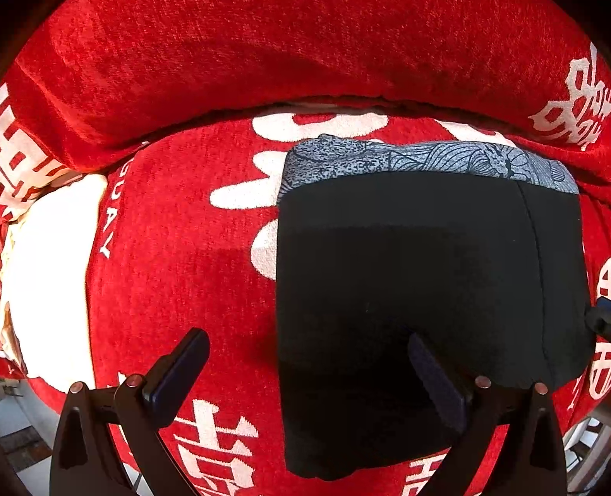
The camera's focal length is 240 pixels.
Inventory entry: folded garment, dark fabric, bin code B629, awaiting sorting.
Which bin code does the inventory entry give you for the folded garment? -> Bin code B629
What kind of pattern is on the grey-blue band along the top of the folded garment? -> Dark swirling, wavy lines
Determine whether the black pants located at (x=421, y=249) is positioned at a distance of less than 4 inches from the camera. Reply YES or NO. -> NO
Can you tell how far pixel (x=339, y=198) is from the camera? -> About 5.9 inches from the camera.
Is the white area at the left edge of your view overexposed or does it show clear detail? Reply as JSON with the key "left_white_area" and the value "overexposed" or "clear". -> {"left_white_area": "overexposed"}
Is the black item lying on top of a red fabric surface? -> Yes, the black item is lying on red fabric.
